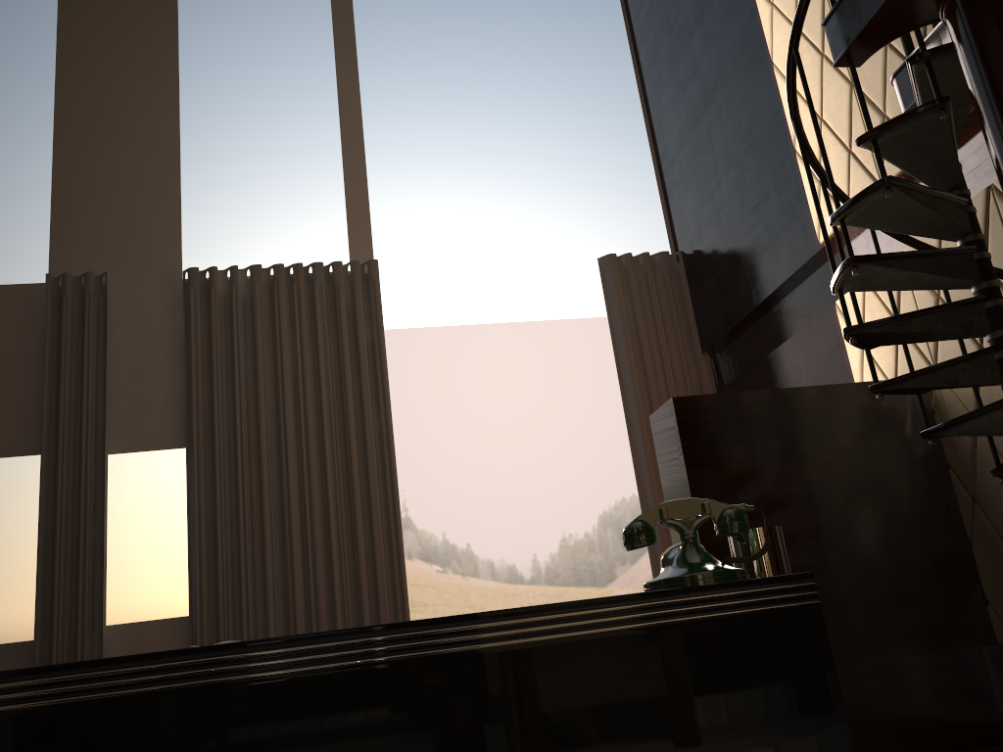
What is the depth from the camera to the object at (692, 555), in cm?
127.4
